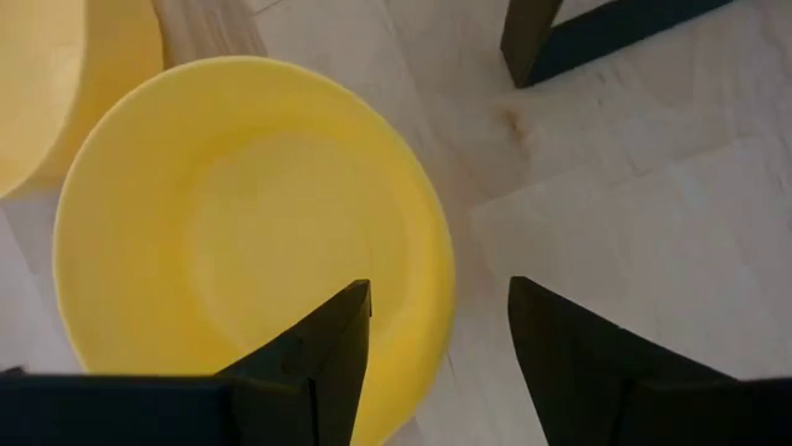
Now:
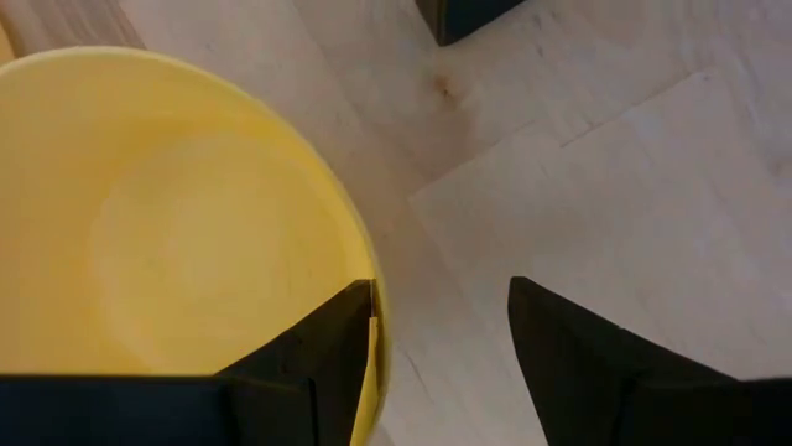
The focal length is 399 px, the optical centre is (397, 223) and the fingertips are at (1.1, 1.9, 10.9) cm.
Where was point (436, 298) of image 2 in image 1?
[480, 302]
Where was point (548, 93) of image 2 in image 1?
[602, 141]
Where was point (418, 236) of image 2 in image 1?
[473, 245]
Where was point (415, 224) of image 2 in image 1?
[471, 235]
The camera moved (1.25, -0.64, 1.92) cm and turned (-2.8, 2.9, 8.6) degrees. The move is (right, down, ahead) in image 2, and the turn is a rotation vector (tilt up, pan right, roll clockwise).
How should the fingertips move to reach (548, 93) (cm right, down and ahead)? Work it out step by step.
Same point in image 1: (602, 141)
Lens distortion: small
Without the rotation = (602, 141) rotated by (2.8, -2.9, -8.6) degrees = (564, 95)
Disparity in x = 564 - 548 = 16 px
Pixels from centre = 564 - 397 = 167 px
Depth = (focal length * move right - pixels from centre * move ahead) / disparity = (399 * 1.25 - 167 * 1.92) / 16 = (498.75 - 320.64) / 16 = 178.11 / 16 = 11.1 cm
Right of the camera = (x - centre x) * depth / focal length = (548 - 397) * 11.1 / 399 = 4.2 cm
Down from the camera = (y - centre y) * depth / focal length = (93 - 223) * 11.1 / 399 = -3.6 cm
Offset = (right, down, depth) - fingertips = (4.2, -3.6, 11.1) - (1.1, 1.9, 10.9) = (3.1, -5.5, 0.2) cm
Between the fingers? no
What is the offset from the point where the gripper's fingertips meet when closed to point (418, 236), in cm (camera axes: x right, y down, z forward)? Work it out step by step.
Same point in image 1: (473, 245)
Lens distortion: small
Without the rotation = (473, 245) rotated by (2.8, -2.9, -8.6) degrees = (453, 215)
Disparity in x = 453 - 418 = 35 px
Pixels from centre = 453 - 397 = 56 px
Depth = (focal length * move right - pixels from centre * move ahead) / disparity = (399 * 1.25 - 56 * 1.92) / 35 = (498.75 - 107.52) / 35 = 391.23 / 35 = 11.2 cm
Right of the camera = (x - centre x) * depth / focal length = (418 - 397) * 11.2 / 399 = 0.6 cm
Down from the camera = (y - centre y) * depth / focal length = (236 - 223) * 11.2 / 399 = 0.4 cm
Offset = (right, down, depth) - fingertips = (0.6, 0.4, 11.2) - (1.1, 1.9, 10.9) = (-0.5, -1.5, 0.3) cm
Between the fingers? maybe
